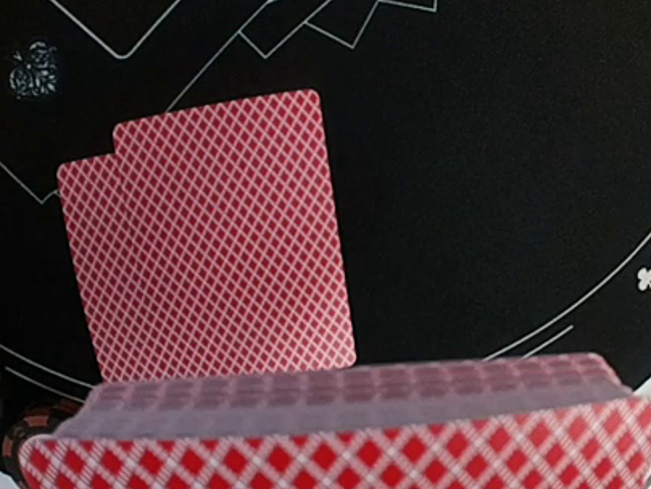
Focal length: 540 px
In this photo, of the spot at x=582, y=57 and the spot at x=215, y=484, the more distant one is the spot at x=582, y=57.
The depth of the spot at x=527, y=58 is 6.3 inches.
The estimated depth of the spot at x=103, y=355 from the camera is 6.6 inches.
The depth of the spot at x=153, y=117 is 6.1 inches.
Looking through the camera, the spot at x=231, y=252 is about 6.5 inches away.
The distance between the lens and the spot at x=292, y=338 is 6.7 inches.
